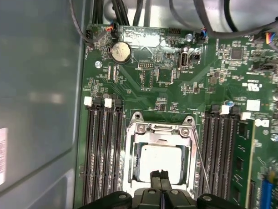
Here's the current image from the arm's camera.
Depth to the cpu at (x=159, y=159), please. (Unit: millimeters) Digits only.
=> 186
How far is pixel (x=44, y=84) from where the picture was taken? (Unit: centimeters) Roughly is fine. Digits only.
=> 13
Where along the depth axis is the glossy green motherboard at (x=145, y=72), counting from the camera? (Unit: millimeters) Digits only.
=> 194
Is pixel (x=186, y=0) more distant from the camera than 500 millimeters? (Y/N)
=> N
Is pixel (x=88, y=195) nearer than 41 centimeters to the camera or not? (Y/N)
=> Y
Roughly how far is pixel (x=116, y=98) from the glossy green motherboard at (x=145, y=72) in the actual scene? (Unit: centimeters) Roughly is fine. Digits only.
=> 4
